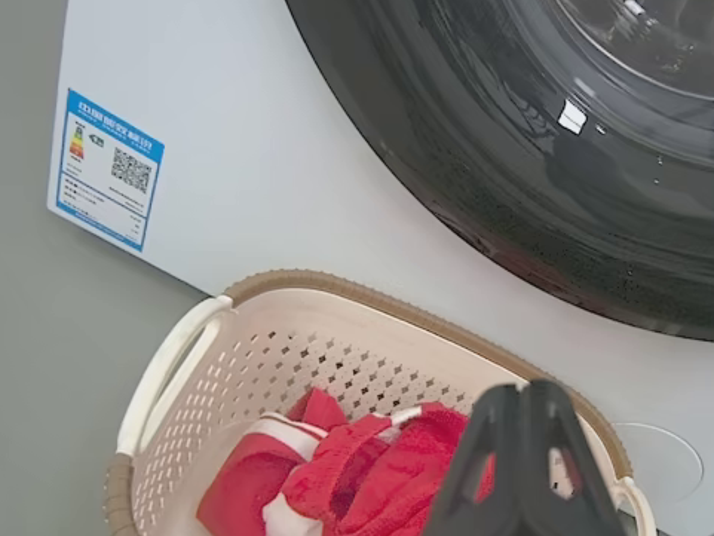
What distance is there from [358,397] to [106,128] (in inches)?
9.42

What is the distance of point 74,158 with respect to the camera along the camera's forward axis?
1.781 ft

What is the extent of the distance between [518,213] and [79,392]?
314 millimetres

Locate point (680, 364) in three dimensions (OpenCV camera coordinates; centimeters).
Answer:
(21.5, 6.6, 45.5)

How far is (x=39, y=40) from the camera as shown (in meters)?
0.716

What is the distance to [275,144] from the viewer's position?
0.468 m

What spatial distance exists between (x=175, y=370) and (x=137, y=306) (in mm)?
174

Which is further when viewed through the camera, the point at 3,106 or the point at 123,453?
the point at 3,106

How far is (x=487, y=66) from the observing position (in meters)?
0.371

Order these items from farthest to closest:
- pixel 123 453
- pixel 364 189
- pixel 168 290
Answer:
1. pixel 168 290
2. pixel 364 189
3. pixel 123 453

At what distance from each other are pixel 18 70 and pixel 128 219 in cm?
21.7

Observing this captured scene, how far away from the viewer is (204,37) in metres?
0.440

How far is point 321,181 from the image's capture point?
1.552 ft

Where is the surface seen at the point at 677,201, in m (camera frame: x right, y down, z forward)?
(0.170, -0.036, 0.366)

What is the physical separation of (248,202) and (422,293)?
0.127 m

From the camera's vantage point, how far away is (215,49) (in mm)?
442

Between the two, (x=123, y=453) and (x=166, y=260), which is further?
(x=166, y=260)

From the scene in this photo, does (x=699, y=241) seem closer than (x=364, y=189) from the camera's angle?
Yes

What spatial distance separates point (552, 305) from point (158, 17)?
287mm

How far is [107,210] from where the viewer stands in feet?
1.850

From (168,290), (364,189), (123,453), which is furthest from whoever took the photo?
(168,290)

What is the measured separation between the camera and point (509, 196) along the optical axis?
39.0 cm

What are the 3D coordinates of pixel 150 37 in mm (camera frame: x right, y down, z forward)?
(-113, -131, 455)
